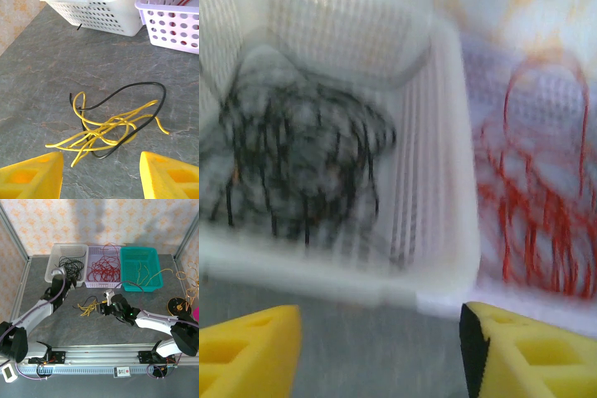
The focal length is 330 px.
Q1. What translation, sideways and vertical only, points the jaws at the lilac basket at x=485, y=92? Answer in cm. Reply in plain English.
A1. 15.0 cm to the right and 1.0 cm up, then it's aligned.

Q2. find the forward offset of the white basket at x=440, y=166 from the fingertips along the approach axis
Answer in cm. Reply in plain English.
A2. Around 18.5 cm to go.

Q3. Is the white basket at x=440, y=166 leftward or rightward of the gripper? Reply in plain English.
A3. Right for the white basket at x=440, y=166.

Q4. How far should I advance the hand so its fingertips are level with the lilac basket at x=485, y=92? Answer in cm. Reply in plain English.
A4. Estimated 41.0 cm.

